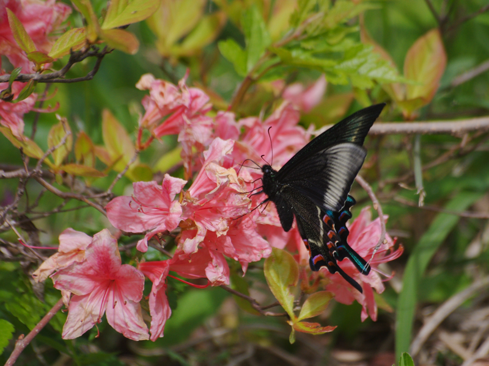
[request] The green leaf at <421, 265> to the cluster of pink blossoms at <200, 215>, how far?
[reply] 14.9 cm.
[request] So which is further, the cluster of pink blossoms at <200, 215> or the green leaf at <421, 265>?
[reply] The green leaf.
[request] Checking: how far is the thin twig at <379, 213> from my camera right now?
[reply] 24.3 cm.
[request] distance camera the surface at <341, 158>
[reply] 23.4 cm.
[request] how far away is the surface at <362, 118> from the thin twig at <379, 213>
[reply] 4.1 cm.
